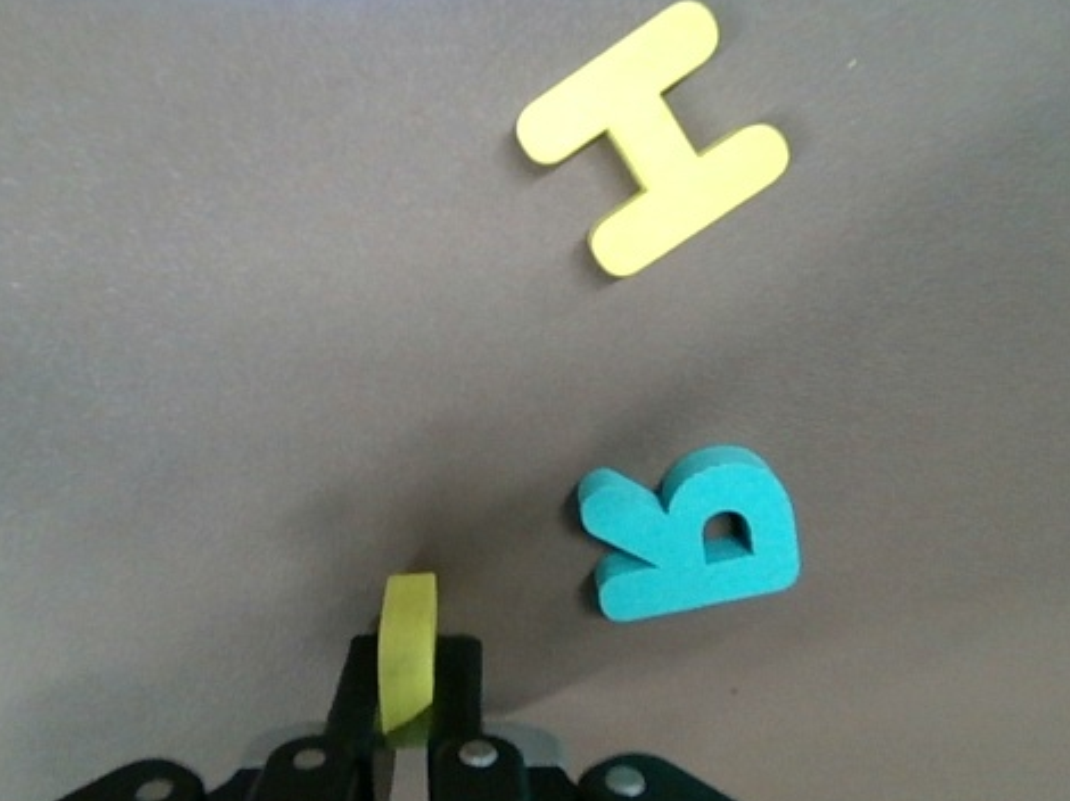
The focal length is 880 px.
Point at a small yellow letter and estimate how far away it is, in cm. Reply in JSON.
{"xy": [408, 642], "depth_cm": 13.8}
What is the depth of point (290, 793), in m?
0.109
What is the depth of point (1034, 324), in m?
0.145
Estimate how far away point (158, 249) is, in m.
0.141
